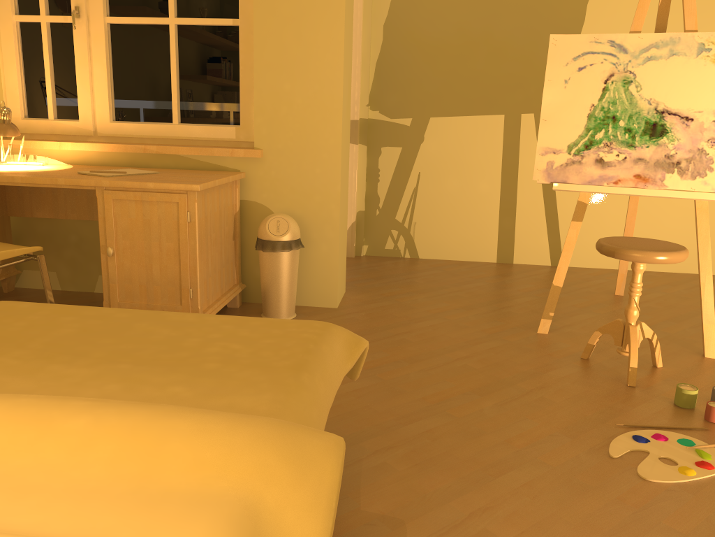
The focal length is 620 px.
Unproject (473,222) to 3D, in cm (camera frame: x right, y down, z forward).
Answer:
(86, -34, 460)

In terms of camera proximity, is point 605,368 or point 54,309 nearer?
point 54,309

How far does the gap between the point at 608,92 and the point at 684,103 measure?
33 cm

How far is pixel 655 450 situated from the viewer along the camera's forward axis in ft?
6.51

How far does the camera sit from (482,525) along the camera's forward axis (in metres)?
1.59

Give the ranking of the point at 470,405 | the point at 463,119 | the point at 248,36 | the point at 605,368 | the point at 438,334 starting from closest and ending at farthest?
the point at 470,405 → the point at 605,368 → the point at 438,334 → the point at 248,36 → the point at 463,119

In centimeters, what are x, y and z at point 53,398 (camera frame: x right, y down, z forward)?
(-55, 24, 113)

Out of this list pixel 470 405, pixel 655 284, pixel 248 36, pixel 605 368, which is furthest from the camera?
pixel 655 284

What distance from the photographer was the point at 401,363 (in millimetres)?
2649

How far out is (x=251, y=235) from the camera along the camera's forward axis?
335 centimetres

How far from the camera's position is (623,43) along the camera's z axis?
2.90 meters

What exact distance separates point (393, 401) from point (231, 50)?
2093 mm

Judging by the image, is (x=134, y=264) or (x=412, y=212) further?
(x=412, y=212)

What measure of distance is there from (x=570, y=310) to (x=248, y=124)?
2066 mm

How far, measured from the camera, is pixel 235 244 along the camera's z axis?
129 inches

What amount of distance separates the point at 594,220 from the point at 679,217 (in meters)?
0.59

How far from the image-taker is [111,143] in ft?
10.9

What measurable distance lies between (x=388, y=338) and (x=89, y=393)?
179 cm

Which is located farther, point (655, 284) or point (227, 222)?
point (655, 284)

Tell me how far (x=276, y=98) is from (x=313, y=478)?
2.50 meters

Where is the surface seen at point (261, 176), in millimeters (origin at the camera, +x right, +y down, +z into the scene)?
(-508, -485, 3274)

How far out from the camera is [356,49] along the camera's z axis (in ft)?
14.1

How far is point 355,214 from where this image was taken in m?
4.59
